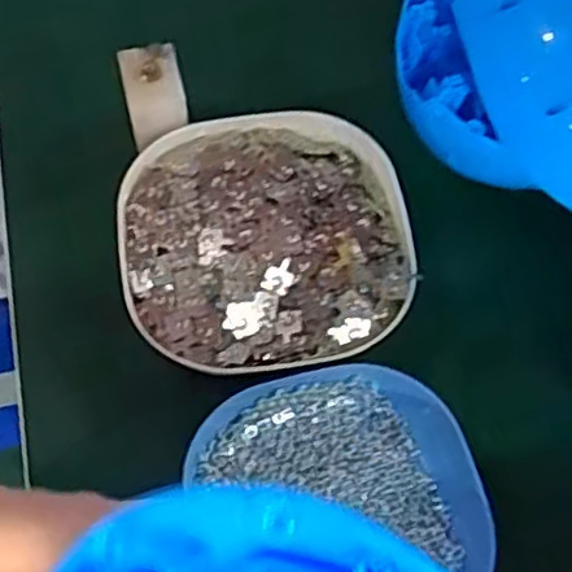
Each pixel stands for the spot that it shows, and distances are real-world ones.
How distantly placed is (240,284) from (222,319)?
0.78 inches

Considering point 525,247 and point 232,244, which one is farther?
point 525,247

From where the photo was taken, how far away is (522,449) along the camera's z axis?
0.403 metres

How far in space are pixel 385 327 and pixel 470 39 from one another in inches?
5.33

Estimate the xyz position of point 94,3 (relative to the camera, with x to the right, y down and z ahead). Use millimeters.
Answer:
(-120, -175, 518)

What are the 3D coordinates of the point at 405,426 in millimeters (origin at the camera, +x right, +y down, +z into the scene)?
(57, 67, 385)

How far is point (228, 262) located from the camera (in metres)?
0.404

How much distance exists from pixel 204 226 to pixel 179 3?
7.23 inches

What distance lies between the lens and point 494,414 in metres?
0.416

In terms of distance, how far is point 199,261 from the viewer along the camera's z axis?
0.405 metres

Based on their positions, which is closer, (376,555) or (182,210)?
(376,555)

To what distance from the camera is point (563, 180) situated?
0.390m

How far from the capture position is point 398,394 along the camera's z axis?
0.384m

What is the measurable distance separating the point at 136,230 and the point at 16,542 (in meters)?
0.204

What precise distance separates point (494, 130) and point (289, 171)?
10.2cm

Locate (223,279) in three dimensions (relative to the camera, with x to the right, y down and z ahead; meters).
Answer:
(-0.031, -0.003, 0.402)

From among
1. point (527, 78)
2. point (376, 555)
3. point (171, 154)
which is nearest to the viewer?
point (376, 555)

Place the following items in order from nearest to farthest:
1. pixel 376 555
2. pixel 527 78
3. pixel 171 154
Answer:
pixel 376 555 → pixel 527 78 → pixel 171 154

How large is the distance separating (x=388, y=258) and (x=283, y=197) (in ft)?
0.200

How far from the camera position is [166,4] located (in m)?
0.520

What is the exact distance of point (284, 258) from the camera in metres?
0.398

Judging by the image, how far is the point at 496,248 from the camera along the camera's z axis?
1.545 ft
